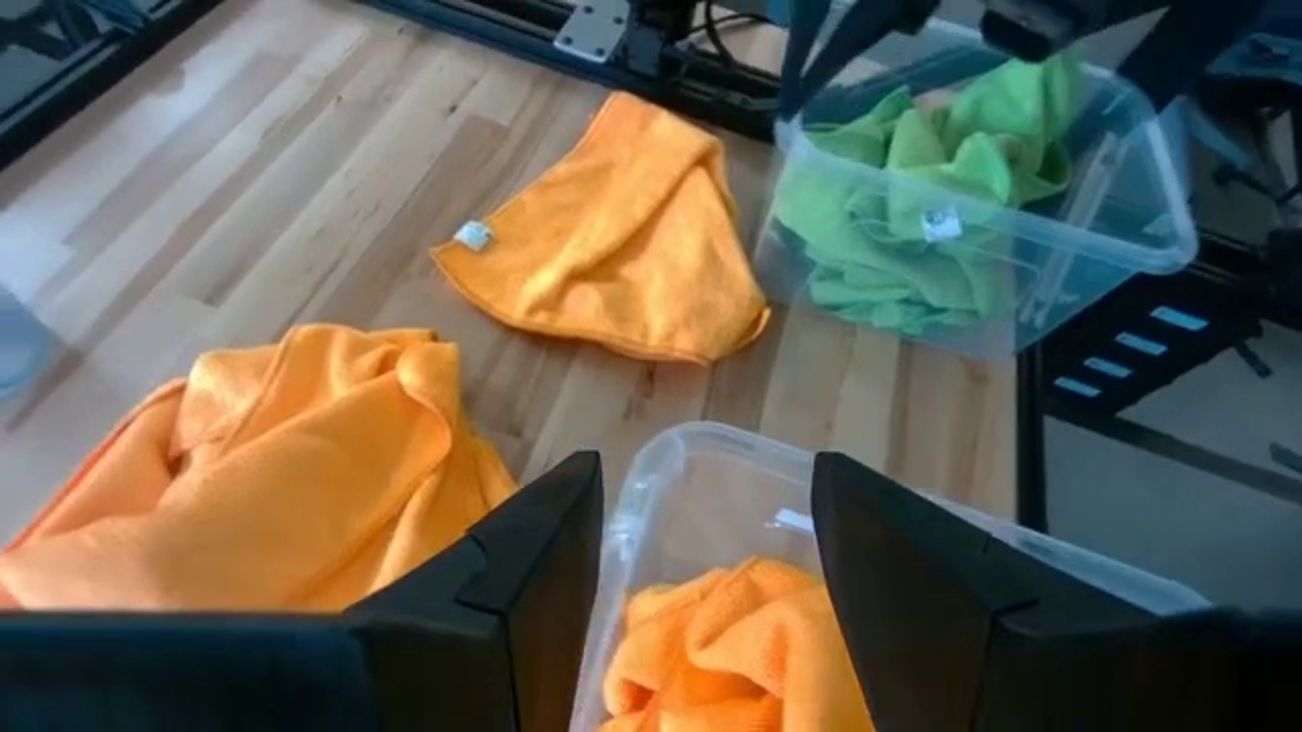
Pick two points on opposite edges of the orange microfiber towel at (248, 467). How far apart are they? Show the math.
Actual size ≈ 21.7 cm
Endpoints: (83, 466), (506, 470)
Size in pixels = √((506 − 83)² + (470 − 466)²) = 423 px
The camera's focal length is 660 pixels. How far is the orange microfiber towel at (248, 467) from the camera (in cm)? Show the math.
Distance = focal length × actual size / size in pixels = 660 × 21.7 / 423 = 33.9 cm
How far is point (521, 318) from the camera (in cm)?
43.9
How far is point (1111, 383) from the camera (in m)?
0.69
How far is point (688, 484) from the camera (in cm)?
27.5
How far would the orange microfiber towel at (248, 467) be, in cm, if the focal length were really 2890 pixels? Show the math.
Distance = focal length × actual size / size in pixels = 2890 × 21.7 / 423 = 148.3 cm
